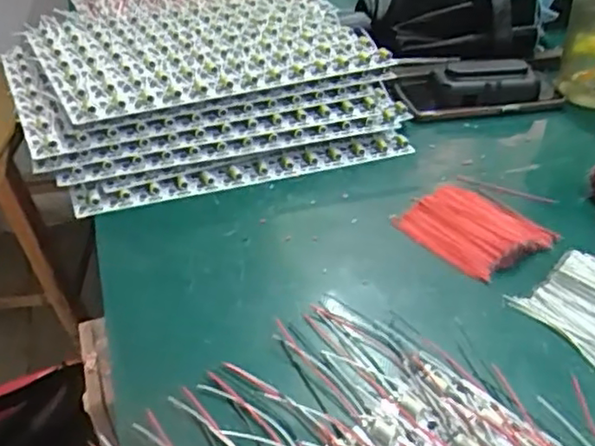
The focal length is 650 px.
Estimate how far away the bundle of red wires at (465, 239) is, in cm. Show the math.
Edges: (393, 220), (556, 239)
True span: about 12.1 cm
Span in pixels = sqrt((556 - 393)^2 + (239 - 220)^2) = 164 px
Distance from the camera = focal length * true span / span in pixels = 650 * 12.1 / 164 = 48.0 cm
